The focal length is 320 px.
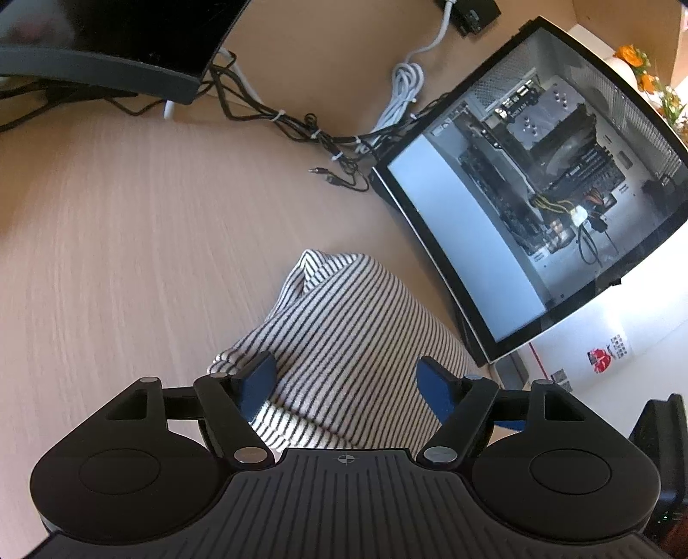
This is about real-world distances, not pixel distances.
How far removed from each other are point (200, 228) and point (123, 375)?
0.13 meters

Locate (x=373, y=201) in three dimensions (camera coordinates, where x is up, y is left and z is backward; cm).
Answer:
(12.2, -3.9, -47.5)

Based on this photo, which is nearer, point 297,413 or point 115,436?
point 115,436

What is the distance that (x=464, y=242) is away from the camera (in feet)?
1.41

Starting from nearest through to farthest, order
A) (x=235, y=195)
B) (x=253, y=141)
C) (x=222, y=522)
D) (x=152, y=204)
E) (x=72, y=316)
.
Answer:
(x=222, y=522)
(x=72, y=316)
(x=152, y=204)
(x=235, y=195)
(x=253, y=141)

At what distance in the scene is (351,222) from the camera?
1.276ft

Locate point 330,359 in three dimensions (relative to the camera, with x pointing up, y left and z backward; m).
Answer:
(-0.036, 0.008, -0.148)

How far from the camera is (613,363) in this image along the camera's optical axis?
401 millimetres

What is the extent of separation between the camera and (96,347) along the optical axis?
0.12 metres

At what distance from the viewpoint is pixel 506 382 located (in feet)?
1.42

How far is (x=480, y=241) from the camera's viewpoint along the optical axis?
1.355ft

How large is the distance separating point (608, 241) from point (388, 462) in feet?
1.30

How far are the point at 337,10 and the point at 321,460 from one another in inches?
17.12

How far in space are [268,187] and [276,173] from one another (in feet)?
0.11

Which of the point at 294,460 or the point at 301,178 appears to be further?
the point at 301,178

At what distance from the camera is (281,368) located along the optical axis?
0.14 m

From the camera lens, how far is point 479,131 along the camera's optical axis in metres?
0.41

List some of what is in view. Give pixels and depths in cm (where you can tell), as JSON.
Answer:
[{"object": "coiled white cable", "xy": [404, 86]}, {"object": "striped garment", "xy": [353, 310], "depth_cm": 16.9}, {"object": "monitor", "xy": [108, 43]}]
